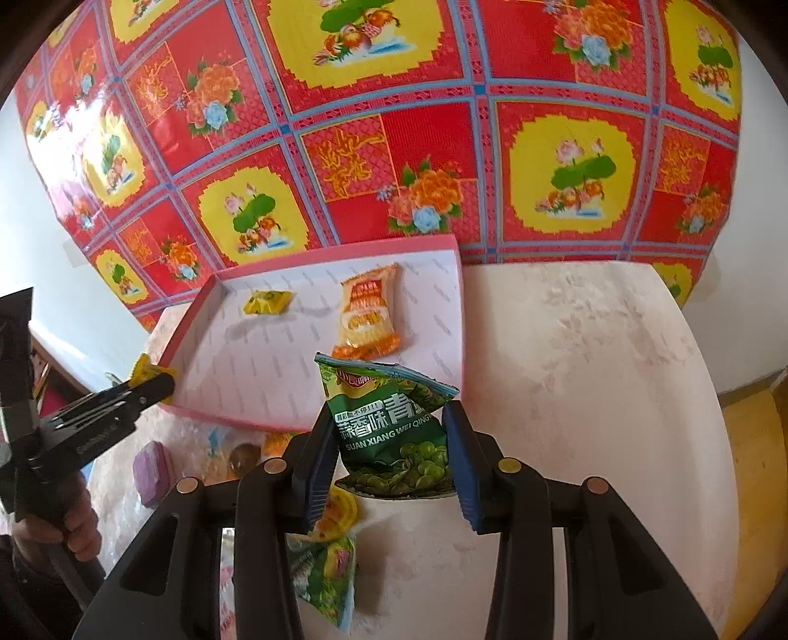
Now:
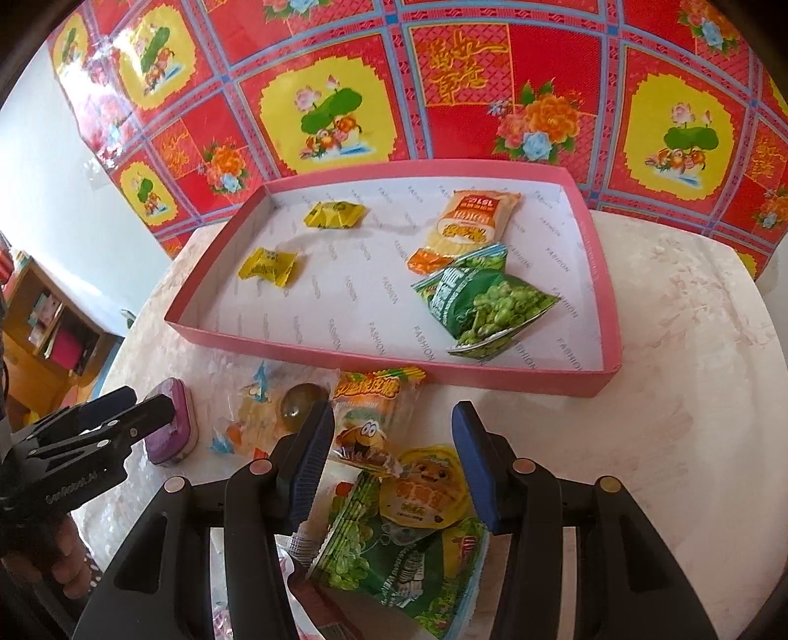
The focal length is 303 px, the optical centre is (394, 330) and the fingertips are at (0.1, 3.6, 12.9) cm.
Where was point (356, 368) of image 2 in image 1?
[274, 433]
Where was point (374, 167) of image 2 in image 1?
[296, 256]
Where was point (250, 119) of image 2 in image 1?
[194, 220]
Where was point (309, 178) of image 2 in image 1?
[247, 268]
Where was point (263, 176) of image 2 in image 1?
[212, 266]
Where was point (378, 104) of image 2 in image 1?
[288, 205]
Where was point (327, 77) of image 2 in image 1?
[245, 184]
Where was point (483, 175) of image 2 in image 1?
[383, 253]
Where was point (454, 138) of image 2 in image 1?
[354, 224]
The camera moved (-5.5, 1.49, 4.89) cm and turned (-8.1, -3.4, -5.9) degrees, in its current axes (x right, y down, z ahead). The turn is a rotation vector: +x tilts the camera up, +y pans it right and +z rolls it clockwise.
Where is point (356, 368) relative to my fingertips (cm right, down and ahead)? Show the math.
Same point in image 1: (274, 433)
Lens distortion: too large to triangulate
Estimated depth ≈ 14.1 cm
Right of the camera = (x - centre x) · depth / focal length = (356 - 394) · 14.1 / 303 = -1.8 cm
Down from the camera = (y - centre y) · depth / focal length = (368 - 330) · 14.1 / 303 = 1.8 cm
From the fingertips = (right, down, depth) - fingertips = (-1.8, 1.8, 14.1) - (0.1, 3.6, 12.9) = (-1.9, -1.8, 1.2) cm
Between the fingers? no
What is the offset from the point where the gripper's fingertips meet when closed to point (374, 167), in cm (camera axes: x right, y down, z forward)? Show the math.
Same point in image 1: (296, 256)
Lens distortion: too large to triangulate
Estimated depth ≈ 22.8 cm
Right of the camera ≈ -1.7 cm
Down from the camera ≈ -13.7 cm
From the fingertips = (right, down, depth) - fingertips = (-1.7, -13.7, 22.8) - (0.1, 3.6, 12.9) = (-1.8, -17.3, 9.9) cm
Between the fingers? no
